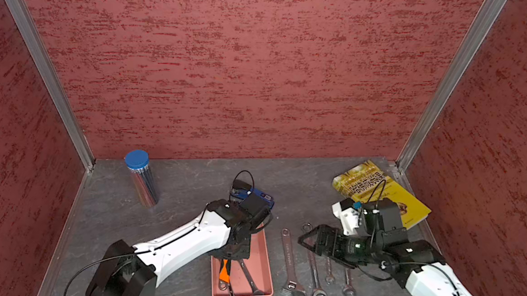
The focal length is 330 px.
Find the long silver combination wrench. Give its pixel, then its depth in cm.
(292, 283), 92.7 cm
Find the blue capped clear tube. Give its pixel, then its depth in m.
(137, 161), 0.954 m
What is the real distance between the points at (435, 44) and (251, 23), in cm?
52.5
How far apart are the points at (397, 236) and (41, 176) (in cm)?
94.8
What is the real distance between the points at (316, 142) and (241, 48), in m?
0.457
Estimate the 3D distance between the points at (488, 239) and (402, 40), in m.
0.584
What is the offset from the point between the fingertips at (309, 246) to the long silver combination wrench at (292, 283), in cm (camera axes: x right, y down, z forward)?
-1.7, 12.5, 12.9
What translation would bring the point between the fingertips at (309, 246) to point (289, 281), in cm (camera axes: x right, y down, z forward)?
-2.6, 12.1, 13.2
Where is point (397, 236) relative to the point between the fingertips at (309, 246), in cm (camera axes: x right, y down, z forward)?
12.1, -5.0, -18.2
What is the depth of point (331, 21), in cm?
86.9
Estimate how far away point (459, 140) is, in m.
0.980
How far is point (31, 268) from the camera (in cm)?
92.8
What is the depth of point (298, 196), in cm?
114.4
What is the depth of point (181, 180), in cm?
118.2
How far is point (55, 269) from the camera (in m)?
0.998
